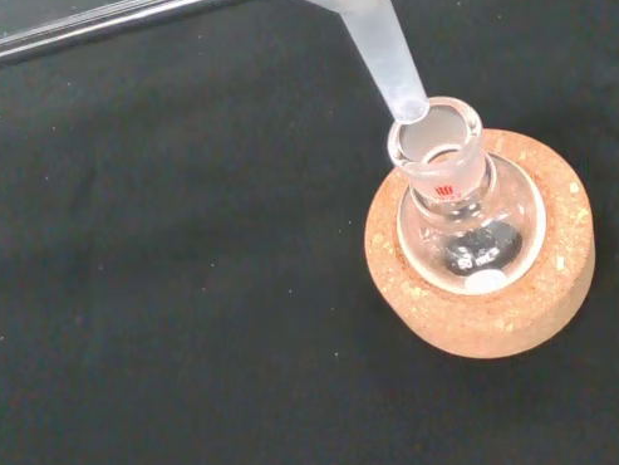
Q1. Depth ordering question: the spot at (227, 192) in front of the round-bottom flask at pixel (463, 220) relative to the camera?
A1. No.

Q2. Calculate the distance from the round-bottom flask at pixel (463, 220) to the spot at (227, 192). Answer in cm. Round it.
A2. 13

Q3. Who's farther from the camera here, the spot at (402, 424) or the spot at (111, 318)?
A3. spot at (111, 318)

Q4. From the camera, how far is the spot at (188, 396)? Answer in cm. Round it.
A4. 31

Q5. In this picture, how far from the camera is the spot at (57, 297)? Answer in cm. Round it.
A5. 35

